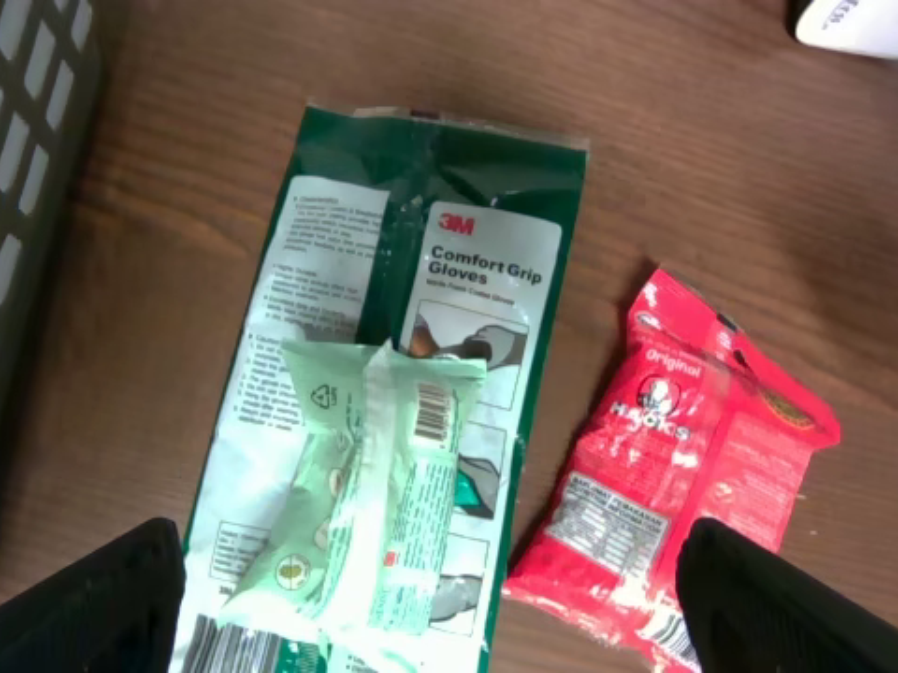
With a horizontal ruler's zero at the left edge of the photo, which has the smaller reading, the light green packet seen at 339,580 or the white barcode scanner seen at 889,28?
the light green packet

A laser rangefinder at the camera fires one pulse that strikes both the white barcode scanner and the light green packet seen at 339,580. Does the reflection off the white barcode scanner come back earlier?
no

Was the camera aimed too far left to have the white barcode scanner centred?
yes

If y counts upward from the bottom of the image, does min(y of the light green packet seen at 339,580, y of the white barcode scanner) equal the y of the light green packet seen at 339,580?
yes

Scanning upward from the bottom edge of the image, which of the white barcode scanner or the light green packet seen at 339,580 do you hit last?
the white barcode scanner

